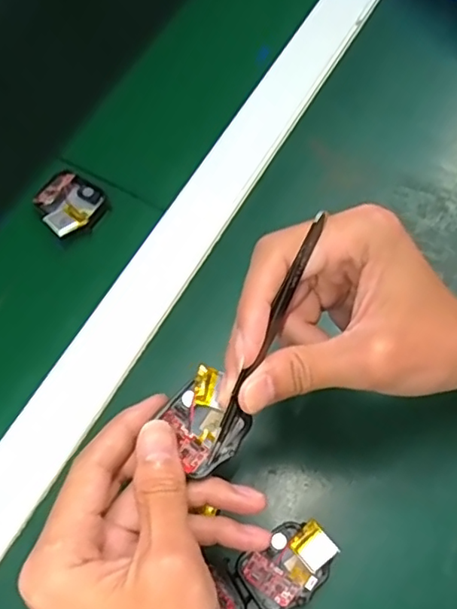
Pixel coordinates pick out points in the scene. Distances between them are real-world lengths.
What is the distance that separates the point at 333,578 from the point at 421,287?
164 mm

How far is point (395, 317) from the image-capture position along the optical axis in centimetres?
24.8

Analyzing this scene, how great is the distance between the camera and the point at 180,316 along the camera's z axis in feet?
1.242

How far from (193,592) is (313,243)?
0.146 meters

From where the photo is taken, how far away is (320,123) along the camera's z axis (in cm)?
44.3

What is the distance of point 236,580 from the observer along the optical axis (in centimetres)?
29.6

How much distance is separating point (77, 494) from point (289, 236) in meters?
0.137

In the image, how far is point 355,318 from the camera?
0.256 meters

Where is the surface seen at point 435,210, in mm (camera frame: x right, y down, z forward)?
(144, -64, 413)

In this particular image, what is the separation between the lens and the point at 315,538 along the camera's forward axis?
11.65 inches

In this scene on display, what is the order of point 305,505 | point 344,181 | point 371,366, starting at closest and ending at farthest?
point 371,366 → point 305,505 → point 344,181

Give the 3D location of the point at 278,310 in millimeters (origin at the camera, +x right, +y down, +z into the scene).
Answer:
(21, 3, 248)

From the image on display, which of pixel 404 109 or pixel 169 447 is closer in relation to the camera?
pixel 169 447

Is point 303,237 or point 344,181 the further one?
point 344,181

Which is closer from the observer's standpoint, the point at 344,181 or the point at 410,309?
the point at 410,309

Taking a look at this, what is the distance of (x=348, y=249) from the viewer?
25.0cm

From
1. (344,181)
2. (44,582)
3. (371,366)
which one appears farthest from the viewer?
(344,181)

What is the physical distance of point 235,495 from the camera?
0.259m

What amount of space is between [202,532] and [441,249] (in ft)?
0.829

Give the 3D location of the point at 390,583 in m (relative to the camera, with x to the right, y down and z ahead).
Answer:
(0.088, 0.151, 0.298)

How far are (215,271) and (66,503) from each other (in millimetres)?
204

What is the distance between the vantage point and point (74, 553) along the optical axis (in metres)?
0.216

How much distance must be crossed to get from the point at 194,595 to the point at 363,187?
0.992 feet
